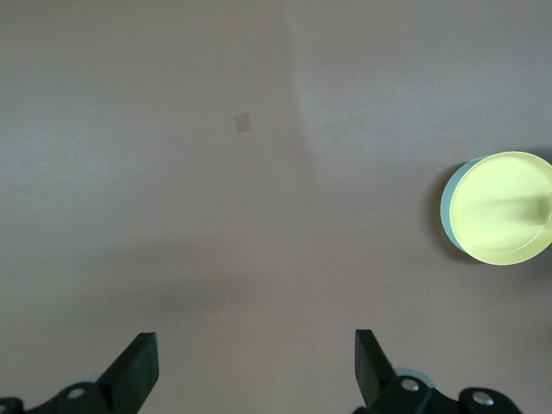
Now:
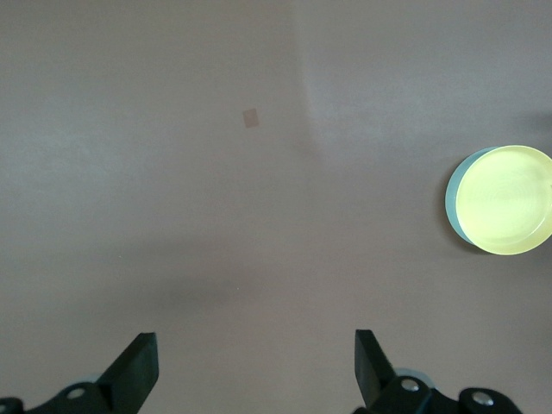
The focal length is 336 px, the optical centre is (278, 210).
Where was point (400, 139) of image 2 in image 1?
[395, 145]
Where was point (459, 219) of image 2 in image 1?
[453, 228]
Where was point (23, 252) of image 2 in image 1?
[3, 259]
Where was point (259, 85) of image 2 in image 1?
[250, 89]
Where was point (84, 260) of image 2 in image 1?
[67, 268]
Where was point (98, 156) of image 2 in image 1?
[83, 160]
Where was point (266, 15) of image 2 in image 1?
[259, 17]
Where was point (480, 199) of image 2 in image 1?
[476, 207]
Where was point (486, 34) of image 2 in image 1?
[482, 40]
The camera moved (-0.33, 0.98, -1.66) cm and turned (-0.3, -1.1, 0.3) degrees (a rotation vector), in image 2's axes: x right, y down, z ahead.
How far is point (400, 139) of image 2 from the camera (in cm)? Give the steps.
Same point in image 1: (395, 145)
Lens distortion: small
Corrected for the turn = (395, 145) rotated by (0.3, 1.1, -0.3) degrees = (402, 142)
Shift in y = 142 - 139 = 3 px, too small to triangulate
Depth by eye ≈ 57.7 cm
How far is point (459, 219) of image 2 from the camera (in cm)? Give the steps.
Same point in image 1: (453, 228)
Lens distortion: small
Corrected for the turn = (453, 228) rotated by (0.3, 1.1, -0.3) degrees = (461, 225)
Shift in y = 225 - 219 = 6 px, too small to triangulate
Depth by eye ≈ 56.0 cm
